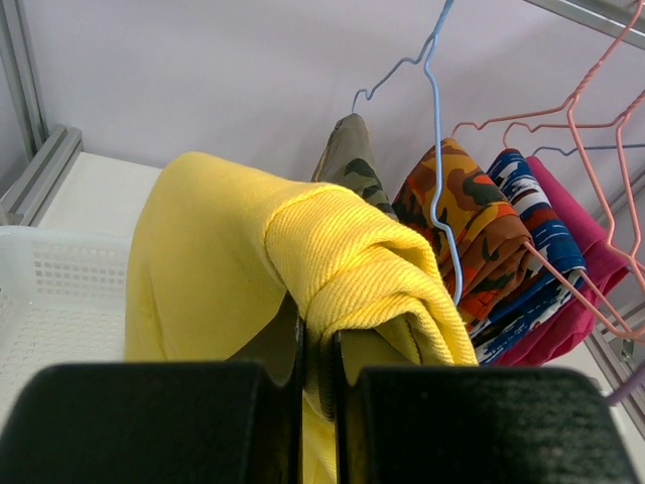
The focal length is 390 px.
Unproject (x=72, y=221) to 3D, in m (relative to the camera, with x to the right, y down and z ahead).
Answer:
(-0.398, -0.037, 0.611)

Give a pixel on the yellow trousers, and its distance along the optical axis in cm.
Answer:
[343,262], 10.2 cm

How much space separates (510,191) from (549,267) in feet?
0.495

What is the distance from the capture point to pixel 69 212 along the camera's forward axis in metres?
0.622

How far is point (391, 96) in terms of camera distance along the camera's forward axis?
68.7 cm

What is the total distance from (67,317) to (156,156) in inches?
14.07

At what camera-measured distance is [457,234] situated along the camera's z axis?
18.65 inches

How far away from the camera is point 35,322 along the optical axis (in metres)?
0.484

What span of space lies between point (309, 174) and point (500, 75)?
38.7 centimetres

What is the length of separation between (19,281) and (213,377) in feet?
1.883

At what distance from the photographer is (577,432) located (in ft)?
0.102

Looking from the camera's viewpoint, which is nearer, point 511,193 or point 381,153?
point 511,193

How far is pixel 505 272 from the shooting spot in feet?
1.383

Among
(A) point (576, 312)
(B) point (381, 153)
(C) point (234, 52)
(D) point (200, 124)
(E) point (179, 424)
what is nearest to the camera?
(E) point (179, 424)

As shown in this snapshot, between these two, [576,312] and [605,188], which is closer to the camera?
[576,312]

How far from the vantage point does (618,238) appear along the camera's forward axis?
88.7cm

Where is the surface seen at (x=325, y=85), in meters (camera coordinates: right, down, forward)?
(-0.001, -0.271, 0.666)

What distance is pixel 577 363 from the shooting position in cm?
73.6
